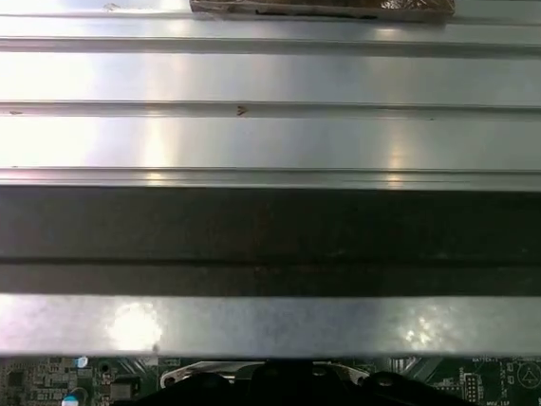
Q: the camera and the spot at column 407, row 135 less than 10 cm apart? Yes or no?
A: No
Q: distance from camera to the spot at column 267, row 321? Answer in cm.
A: 19.0
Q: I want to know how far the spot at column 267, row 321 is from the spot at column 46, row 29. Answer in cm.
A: 21.2
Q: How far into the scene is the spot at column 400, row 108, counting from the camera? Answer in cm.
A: 22.8
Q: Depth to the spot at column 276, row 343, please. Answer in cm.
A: 18.8
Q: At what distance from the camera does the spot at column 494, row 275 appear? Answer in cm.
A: 20.0
